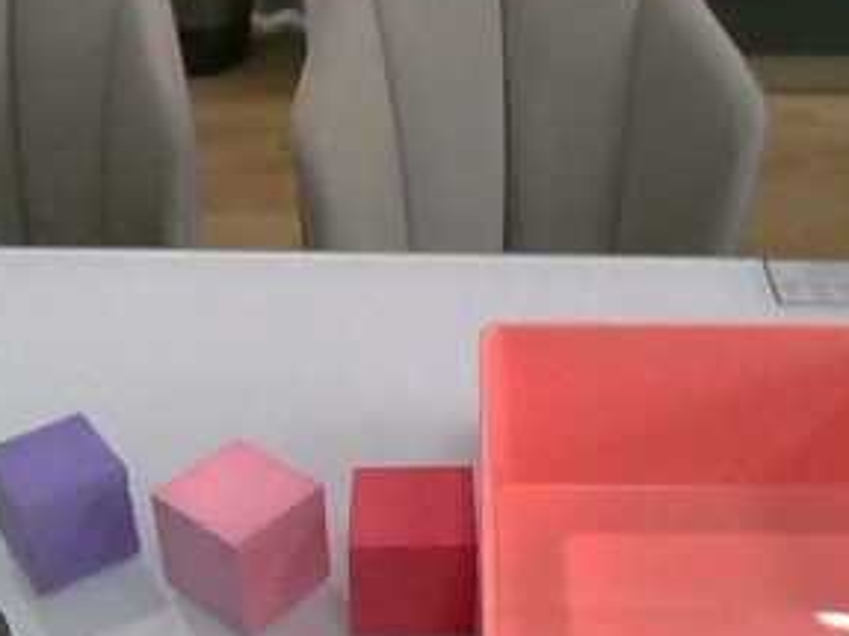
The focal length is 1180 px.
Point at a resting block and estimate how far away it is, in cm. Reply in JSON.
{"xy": [57, 477], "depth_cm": 58.9}
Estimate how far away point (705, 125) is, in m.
1.114
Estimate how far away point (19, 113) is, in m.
1.204
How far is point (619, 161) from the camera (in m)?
1.176
